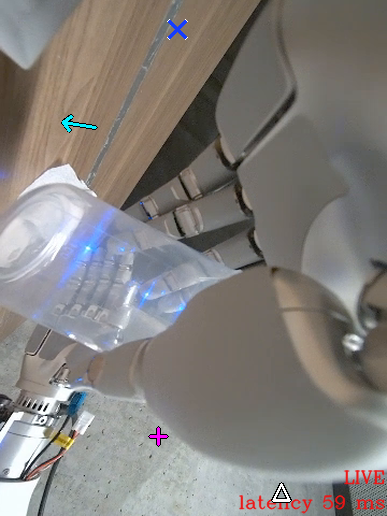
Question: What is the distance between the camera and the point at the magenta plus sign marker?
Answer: 81.5cm.

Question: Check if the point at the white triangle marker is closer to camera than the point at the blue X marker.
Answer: No.

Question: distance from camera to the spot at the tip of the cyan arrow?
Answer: 23.1cm.

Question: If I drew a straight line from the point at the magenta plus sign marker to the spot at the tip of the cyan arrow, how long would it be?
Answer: 96.4cm.

